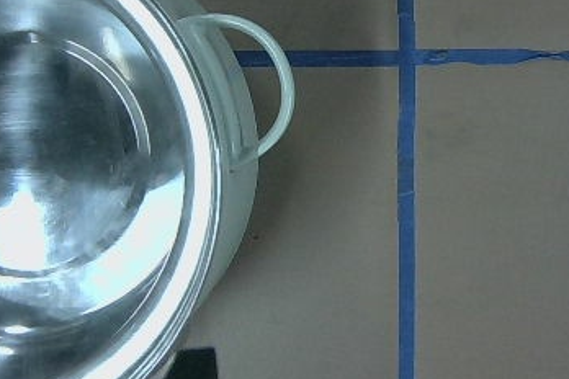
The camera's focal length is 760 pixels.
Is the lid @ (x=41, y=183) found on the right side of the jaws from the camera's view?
no
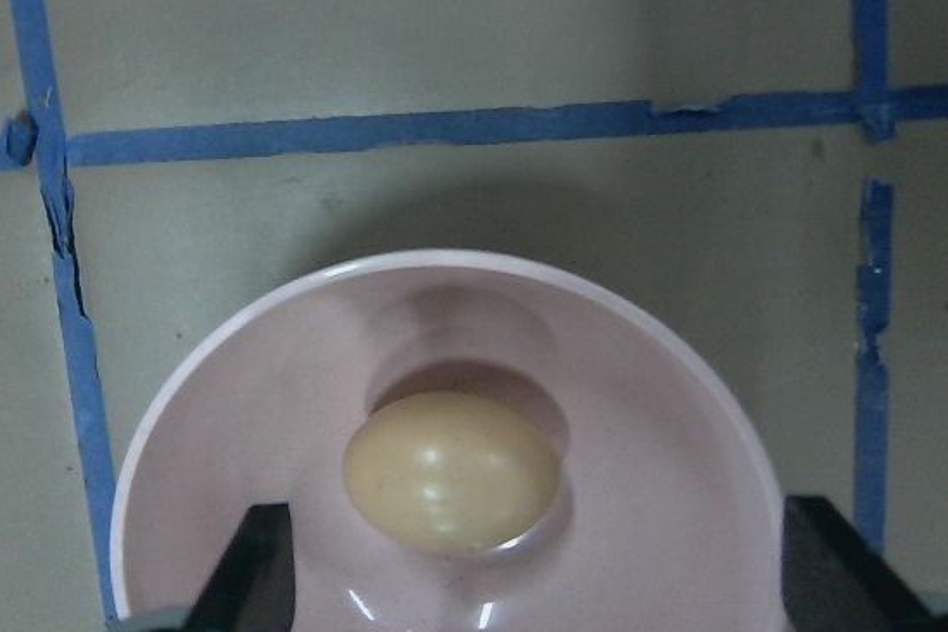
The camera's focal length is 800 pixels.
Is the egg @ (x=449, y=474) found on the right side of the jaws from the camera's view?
no
